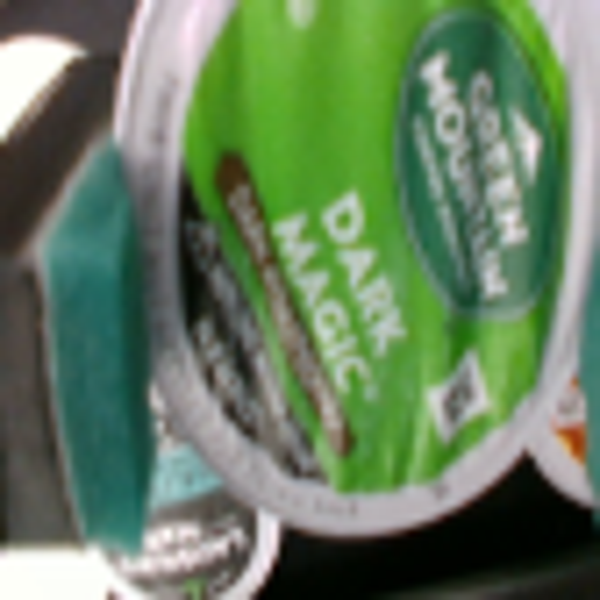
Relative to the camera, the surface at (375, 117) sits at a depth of 0.088 meters.
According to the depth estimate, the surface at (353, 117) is 0.088 meters from the camera.
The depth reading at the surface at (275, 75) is 0.086 meters.
